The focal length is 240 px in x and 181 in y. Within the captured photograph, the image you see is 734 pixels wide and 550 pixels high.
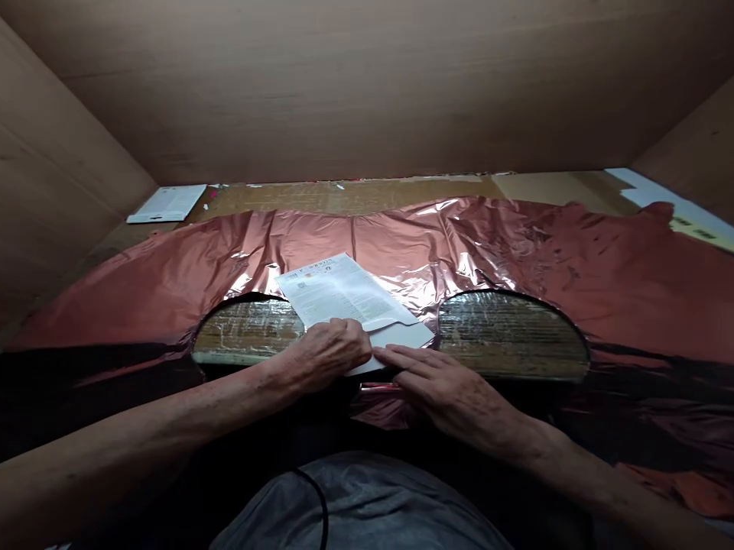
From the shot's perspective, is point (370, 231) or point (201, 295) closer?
point (201, 295)

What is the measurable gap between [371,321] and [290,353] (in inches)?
5.39

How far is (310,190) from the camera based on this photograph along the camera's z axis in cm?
59.0

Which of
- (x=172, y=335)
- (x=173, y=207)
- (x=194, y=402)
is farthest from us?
(x=173, y=207)

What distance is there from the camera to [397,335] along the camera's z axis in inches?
12.74

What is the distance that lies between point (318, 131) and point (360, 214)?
0.267m

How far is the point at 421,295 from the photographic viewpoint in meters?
0.369

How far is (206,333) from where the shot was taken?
12.79 inches

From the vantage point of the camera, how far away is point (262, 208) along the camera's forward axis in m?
0.528

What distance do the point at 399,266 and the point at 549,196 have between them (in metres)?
0.394

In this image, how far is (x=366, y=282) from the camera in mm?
383

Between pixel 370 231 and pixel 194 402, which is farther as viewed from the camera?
pixel 370 231

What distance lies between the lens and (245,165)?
567mm

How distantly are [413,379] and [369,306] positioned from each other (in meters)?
0.136

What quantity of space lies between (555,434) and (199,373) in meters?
0.382

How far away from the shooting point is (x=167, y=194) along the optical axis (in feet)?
1.903

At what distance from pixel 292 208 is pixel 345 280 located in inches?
11.25

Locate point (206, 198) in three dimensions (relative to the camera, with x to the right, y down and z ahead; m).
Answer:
(-0.408, -0.261, 0.570)

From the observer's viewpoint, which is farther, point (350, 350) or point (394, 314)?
point (394, 314)

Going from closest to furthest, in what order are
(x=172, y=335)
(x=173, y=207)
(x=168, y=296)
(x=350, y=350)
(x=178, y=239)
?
(x=350, y=350), (x=172, y=335), (x=168, y=296), (x=178, y=239), (x=173, y=207)

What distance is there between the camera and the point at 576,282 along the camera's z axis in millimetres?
393

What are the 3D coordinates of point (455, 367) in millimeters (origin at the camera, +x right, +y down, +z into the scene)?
(91, 130, 269)

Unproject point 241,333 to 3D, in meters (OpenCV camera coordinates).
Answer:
(-0.180, 0.113, 0.326)
